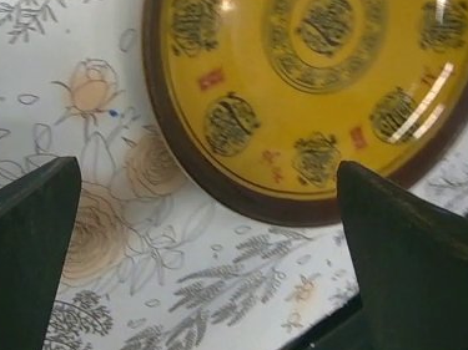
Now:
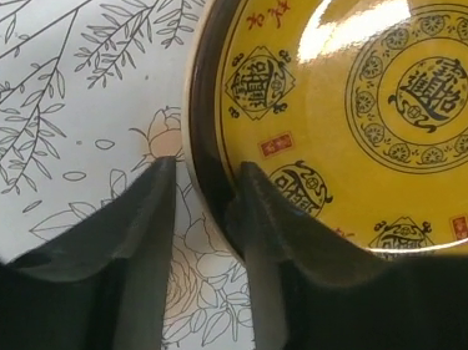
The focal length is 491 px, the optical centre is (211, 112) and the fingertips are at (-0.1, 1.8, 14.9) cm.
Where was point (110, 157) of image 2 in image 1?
[34, 112]
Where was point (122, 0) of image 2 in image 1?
out of view
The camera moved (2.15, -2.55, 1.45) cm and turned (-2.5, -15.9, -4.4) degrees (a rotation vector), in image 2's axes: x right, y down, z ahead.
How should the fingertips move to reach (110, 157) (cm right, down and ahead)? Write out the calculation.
In image 1: (34, 112)
Lens distortion: small
Corrected for the turn = (34, 112) rotated by (2.5, 15.9, 4.4) degrees = (178, 83)
Parallax in y = 83 - 157 = -74 px
Pixels from centre = 83 - 112 = -29 px
Depth = (focal length * move down - pixels from centre * move ahead) / parallax = (491 * (-2.55) - (-29) * 1.45) / (-74) = (-1252.05 - (-42.05)) / (-74) = -1210 / (-74) = 16.4 cm
Right of the camera = (x - centre x) * depth / focal length = (110 - 211) * 16.4 / 491 = -3.4 cm
Down from the camera = (y - centre y) * depth / focal length = (157 - 112) * 16.4 / 491 = 1.5 cm
Offset = (right, down, depth) - fingertips = (-3.4, 1.5, 16.4) - (-0.1, 1.8, 14.9) = (-3.3, -0.3, 1.5) cm
Between the fingers? maybe
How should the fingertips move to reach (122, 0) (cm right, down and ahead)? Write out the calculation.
In image 1: out of view, so can't triangulate
Depth by eye ~ 14.8 cm
Right of the camera = (x - centre x) * depth / focal length = (122 - 211) * 14.8 / 491 = -2.7 cm
Down from the camera = (y - centre y) * depth / focal length = (0 - 112) * 14.8 / 491 = -3.4 cm
Offset = (right, down, depth) - fingertips = (-2.7, -3.4, 14.8) - (-0.1, 1.8, 14.9) = (-2.6, -5.2, -0.1) cm
Between the fingers? no
